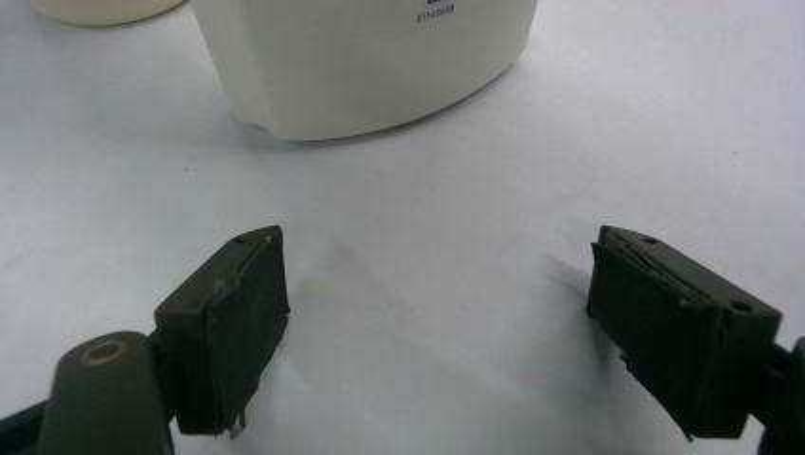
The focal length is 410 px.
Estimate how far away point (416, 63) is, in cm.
11.0
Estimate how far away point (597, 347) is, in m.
0.10
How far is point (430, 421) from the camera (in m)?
0.09
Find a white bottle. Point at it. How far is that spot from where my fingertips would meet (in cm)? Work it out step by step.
Where the fingertips would meet: pixel (434, 251), depth ~ 11.2 cm
White bottle: pixel (336, 69), depth ~ 10.4 cm
Ahead = object depth - fingertip depth = 10.4 - 11.2 = -0.8 cm
Right of the fingertips ~ -2.5 cm
Down from the fingertips ~ -4.6 cm
Straight-line distance = sqrt(ahead**2 + right**2 + down**2) = sqrt((-0.8)**2 + (-2.5)**2 + (-4.6)**2) = 5.3 cm
